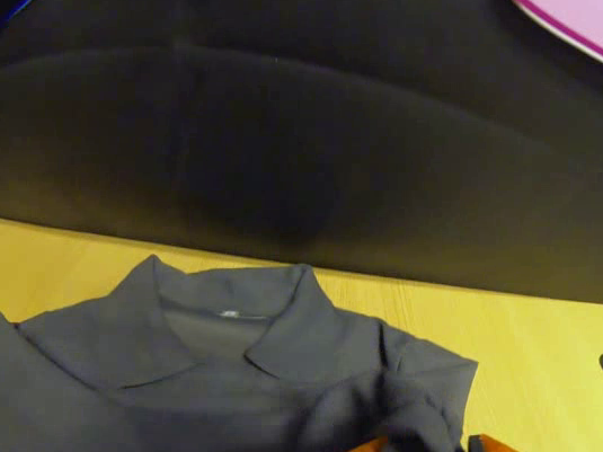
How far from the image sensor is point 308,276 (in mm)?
344

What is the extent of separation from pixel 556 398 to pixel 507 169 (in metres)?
0.264

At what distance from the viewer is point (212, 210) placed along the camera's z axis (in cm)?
30.8

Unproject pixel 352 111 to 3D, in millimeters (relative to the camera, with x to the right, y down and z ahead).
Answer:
(26, -81, 214)

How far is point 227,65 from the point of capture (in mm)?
200

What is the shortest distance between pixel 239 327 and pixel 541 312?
0.356m

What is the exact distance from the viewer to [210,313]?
0.304 meters

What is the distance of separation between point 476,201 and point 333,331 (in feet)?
0.576

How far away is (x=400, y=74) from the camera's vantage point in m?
0.189

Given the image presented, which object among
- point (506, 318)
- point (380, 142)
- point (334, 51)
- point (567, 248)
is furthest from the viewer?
point (506, 318)

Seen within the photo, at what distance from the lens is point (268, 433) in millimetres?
211

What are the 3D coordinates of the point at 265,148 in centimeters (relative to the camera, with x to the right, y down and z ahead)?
(-2.8, -6.1, 24.8)

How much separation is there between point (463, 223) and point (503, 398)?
19.1 cm

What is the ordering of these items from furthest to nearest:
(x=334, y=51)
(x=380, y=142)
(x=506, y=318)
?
(x=506, y=318) → (x=380, y=142) → (x=334, y=51)

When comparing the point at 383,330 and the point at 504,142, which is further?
the point at 383,330

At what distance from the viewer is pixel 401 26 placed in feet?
0.542

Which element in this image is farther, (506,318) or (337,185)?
(506,318)

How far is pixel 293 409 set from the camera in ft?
0.761

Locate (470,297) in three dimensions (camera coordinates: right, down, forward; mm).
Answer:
(191, 91, 370)

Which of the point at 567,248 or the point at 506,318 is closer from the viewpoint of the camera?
the point at 567,248

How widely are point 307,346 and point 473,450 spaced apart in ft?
0.673

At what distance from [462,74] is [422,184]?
0.330ft

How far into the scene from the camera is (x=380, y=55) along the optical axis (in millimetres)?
182
